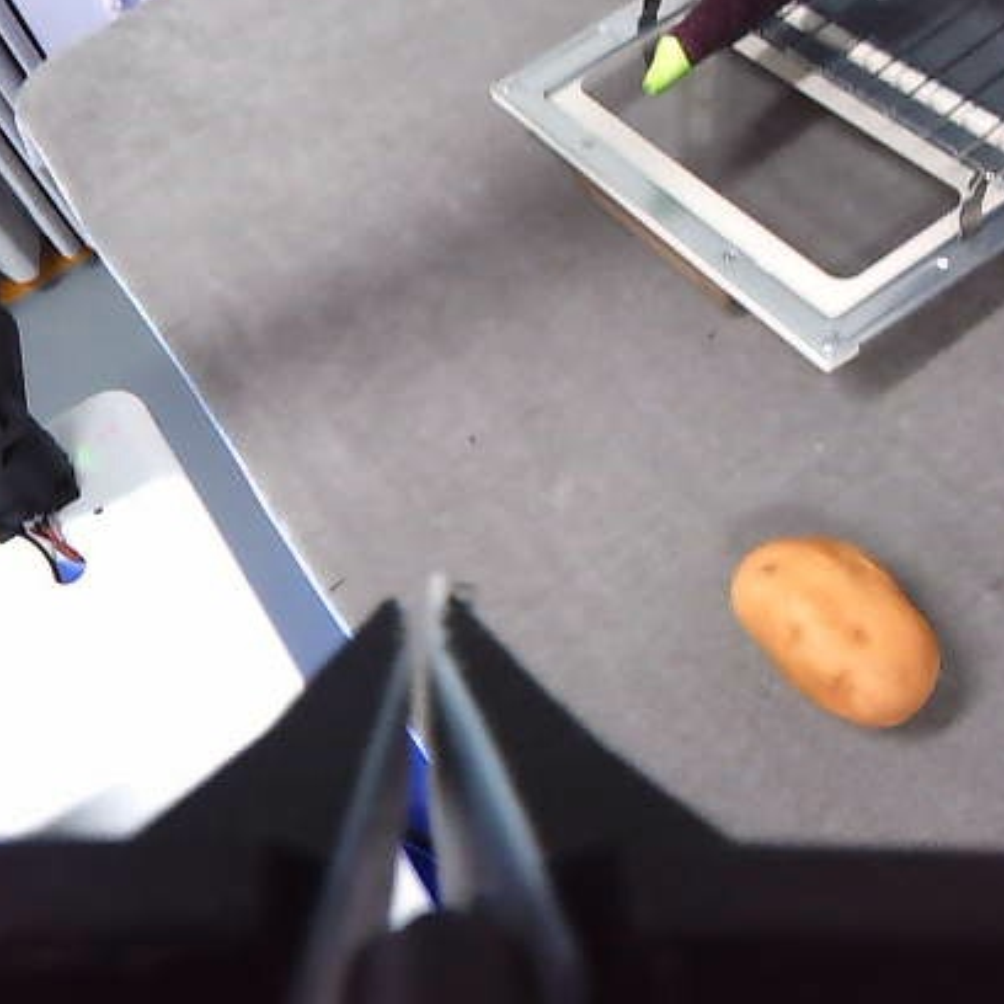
**Question:** Which of the green cap @ x=670, y=62 or the brown potato has the larger y coordinate if y increases downward in the image?
**Answer:** the brown potato

**Question:** With y growing downward, would a filter keeping objects whose y is greater than the y of the green cap @ x=670, y=62 keep the brown potato?
**Answer:** yes

